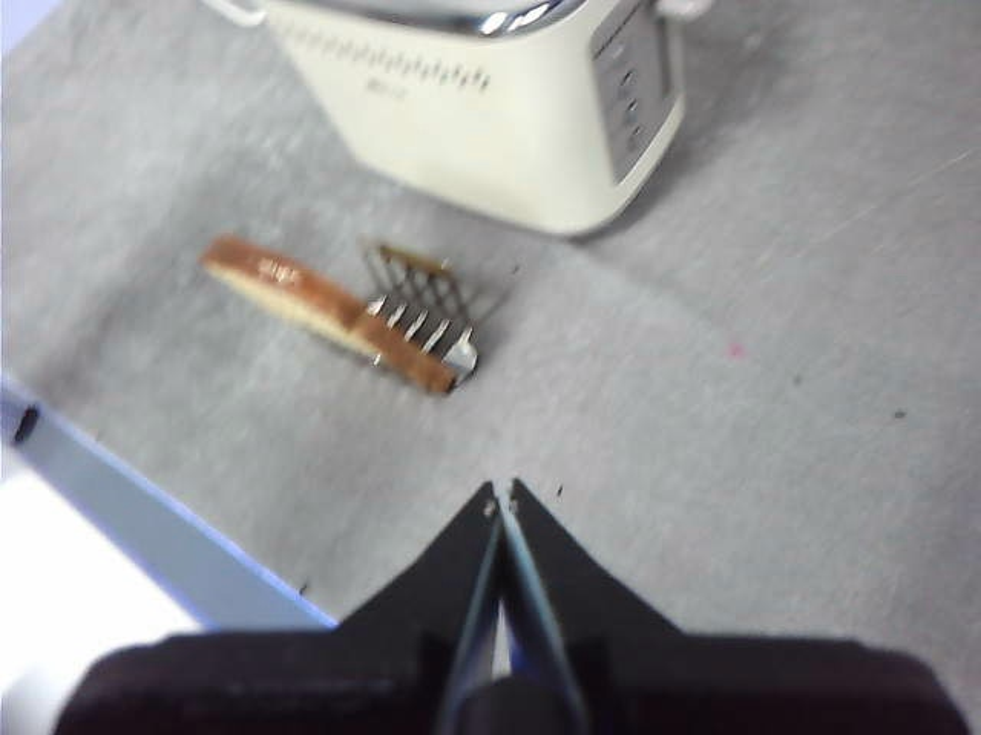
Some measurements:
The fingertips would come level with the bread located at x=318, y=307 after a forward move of 22.6 cm.
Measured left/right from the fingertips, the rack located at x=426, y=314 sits 5.2 cm left.
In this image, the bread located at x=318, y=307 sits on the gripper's left.
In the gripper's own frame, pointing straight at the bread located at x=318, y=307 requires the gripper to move down.
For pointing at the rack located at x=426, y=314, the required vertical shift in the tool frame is down.
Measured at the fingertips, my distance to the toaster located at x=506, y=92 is 28.7 cm.
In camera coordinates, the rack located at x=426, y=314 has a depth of 47.4 cm.
